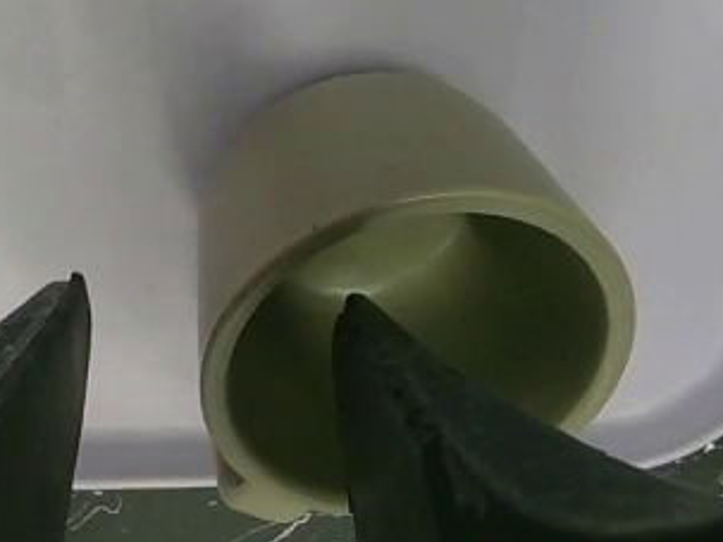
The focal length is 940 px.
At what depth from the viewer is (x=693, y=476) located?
273 mm

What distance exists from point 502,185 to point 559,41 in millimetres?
56

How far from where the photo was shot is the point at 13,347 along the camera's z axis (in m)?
0.111

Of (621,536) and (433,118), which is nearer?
(621,536)

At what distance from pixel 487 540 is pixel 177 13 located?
115 mm

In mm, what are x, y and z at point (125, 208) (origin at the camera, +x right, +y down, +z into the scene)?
(-46, -12, 178)

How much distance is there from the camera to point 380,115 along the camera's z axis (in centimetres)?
15.0

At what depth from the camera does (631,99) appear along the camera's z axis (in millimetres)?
188

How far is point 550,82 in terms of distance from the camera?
0.182 metres

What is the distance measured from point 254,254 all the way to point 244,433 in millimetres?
33

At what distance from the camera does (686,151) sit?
199 mm

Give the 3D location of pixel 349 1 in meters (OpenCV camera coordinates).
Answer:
(-0.002, -0.047, 0.162)

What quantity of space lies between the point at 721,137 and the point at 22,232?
0.141m

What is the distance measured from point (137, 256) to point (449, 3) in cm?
7.8

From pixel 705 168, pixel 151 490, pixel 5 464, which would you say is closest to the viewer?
pixel 5 464

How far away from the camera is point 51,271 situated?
0.601ft

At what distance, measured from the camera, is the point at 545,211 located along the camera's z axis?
133 millimetres

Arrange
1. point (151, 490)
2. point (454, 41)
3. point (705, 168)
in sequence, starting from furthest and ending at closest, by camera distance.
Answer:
point (151, 490) > point (705, 168) > point (454, 41)

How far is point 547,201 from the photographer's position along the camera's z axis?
134 millimetres

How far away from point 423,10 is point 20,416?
0.103 m

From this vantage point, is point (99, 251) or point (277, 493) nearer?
point (277, 493)

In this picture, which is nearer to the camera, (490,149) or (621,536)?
(621,536)

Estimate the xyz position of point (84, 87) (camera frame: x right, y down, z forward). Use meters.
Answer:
(-0.049, -0.033, 0.161)
